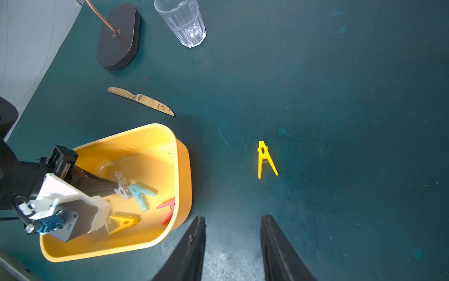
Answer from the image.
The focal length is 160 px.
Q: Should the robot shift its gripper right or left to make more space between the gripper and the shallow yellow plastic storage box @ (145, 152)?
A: right
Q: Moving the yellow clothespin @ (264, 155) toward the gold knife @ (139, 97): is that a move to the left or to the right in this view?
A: left
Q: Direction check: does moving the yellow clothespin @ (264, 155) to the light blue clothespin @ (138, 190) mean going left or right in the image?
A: left
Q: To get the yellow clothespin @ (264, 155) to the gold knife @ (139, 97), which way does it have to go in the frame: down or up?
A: up
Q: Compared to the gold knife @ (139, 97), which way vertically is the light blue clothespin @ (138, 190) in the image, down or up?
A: down
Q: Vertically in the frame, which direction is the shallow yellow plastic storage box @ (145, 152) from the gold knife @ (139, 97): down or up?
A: down
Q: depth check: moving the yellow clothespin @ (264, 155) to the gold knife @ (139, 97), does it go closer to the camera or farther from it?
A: farther
